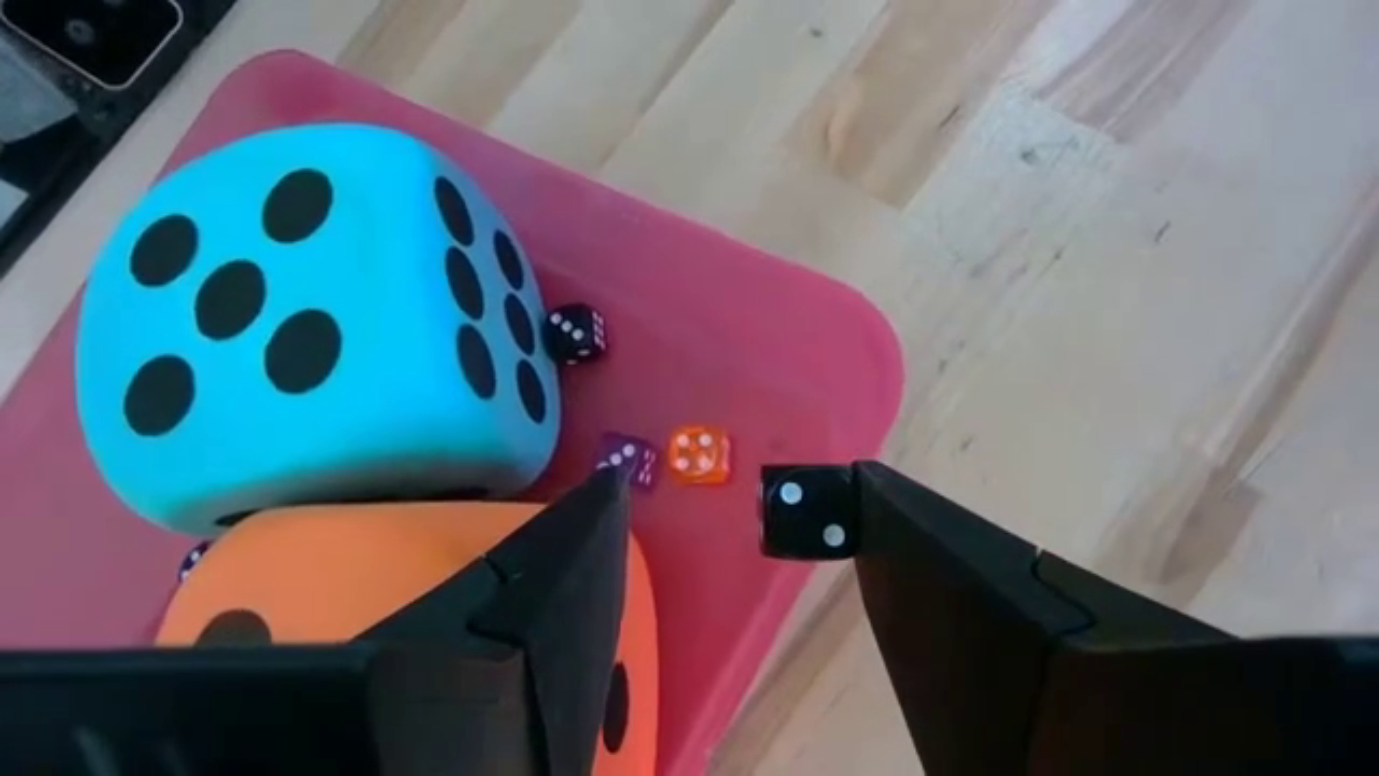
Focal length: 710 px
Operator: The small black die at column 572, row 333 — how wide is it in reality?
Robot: approx. 0.7 inches
